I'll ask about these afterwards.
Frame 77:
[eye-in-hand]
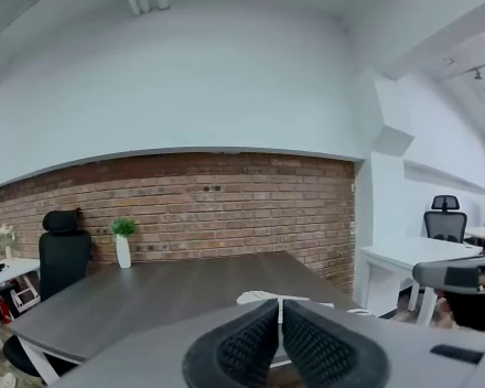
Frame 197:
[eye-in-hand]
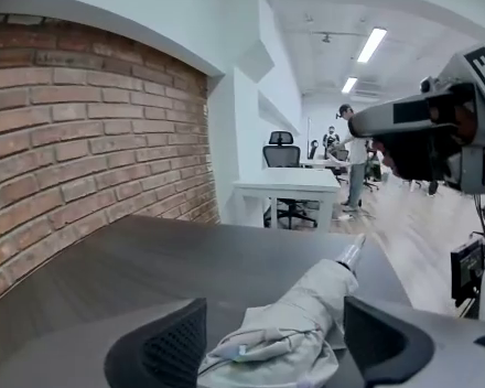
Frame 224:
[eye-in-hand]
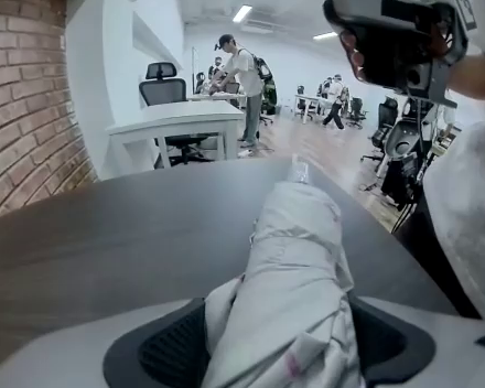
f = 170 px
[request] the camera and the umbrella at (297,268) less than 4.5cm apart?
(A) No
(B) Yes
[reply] A
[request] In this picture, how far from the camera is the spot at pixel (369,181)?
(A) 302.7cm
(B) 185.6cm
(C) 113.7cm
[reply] B
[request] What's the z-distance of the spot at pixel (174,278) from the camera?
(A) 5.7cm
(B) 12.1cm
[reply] B
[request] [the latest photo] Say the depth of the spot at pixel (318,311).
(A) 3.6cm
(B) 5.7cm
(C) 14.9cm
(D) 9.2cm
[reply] B
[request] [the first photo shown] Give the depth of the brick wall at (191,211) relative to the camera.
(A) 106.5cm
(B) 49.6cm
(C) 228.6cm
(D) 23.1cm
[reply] A
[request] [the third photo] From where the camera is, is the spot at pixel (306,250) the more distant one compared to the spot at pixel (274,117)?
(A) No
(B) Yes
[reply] A
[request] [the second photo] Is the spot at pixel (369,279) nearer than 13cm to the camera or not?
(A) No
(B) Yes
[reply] A
